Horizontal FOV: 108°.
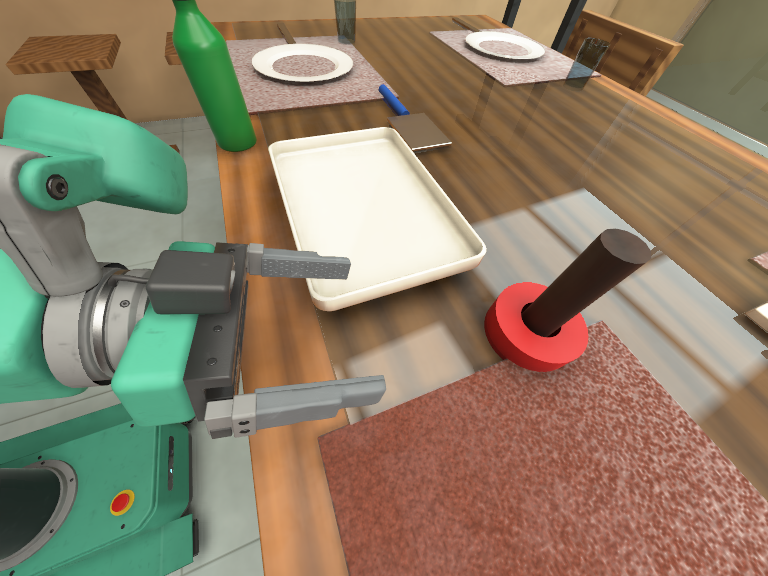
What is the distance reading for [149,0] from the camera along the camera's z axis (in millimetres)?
1569

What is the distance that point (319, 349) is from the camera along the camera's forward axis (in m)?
0.307

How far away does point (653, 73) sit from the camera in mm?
1014

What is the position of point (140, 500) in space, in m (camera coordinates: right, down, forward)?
(-0.566, 0.494, 0.639)

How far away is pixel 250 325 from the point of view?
12.53 inches

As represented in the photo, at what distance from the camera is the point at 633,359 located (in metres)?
0.315

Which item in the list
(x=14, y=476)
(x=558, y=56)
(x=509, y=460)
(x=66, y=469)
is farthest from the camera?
(x=558, y=56)

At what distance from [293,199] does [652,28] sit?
149.58 inches

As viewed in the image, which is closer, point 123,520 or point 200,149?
point 123,520

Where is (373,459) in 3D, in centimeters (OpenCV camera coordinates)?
(-0.9, 15.3, 24.5)

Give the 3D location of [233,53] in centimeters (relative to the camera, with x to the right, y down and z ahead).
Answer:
(-41.2, -64.2, 75.3)

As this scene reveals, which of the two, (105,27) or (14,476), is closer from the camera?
(14,476)

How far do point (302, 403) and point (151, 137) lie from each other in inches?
6.21

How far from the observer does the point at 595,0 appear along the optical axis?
8.080 feet

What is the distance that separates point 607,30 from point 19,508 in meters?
2.260

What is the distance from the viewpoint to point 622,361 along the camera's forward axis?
0.312 meters

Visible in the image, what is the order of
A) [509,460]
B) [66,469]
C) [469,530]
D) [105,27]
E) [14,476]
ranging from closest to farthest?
[469,530] → [509,460] → [14,476] → [66,469] → [105,27]

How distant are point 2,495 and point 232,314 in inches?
32.58

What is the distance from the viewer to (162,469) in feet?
2.283

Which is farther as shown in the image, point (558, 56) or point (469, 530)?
point (558, 56)

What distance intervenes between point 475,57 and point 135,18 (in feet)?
6.792

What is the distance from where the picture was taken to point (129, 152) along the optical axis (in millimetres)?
132

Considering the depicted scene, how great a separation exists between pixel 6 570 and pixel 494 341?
107.1cm
